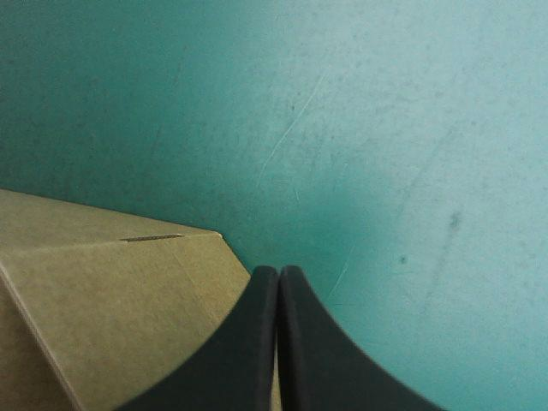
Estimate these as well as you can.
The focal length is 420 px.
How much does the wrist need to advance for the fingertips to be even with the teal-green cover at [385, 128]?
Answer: 151 millimetres
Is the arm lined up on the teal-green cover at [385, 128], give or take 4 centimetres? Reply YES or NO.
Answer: NO
